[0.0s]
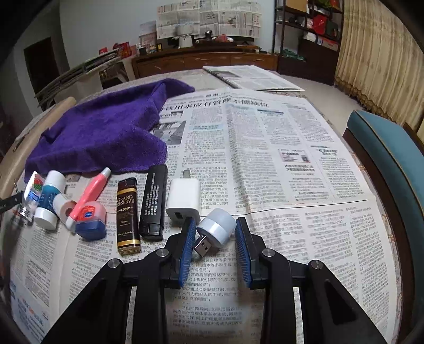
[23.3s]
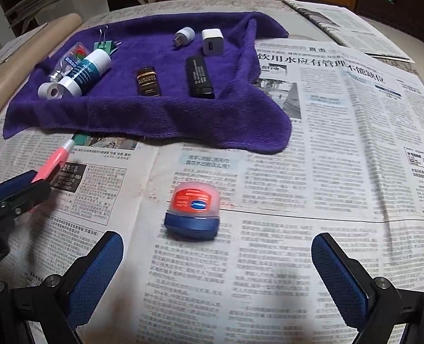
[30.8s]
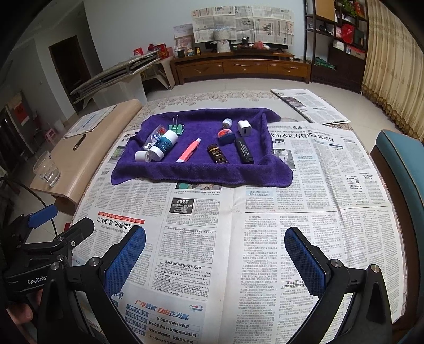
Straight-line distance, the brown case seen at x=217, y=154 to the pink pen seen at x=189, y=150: 6 cm.
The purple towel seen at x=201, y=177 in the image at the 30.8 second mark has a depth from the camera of 29 cm.
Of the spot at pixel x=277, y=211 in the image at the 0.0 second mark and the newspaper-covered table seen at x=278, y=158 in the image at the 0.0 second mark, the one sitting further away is the newspaper-covered table seen at x=278, y=158 in the image at the 0.0 second mark.
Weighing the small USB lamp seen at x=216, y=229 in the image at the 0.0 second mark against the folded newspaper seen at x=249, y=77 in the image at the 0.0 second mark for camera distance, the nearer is the small USB lamp.
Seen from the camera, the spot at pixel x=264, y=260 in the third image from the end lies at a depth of 7 cm.
